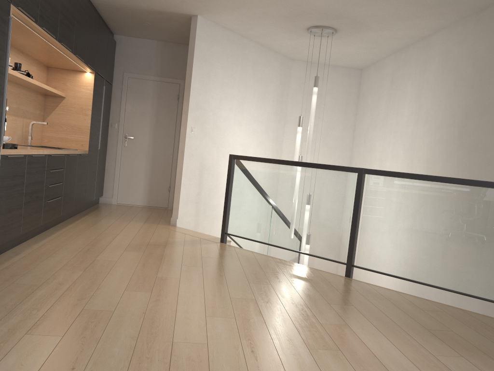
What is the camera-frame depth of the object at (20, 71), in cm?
431.9
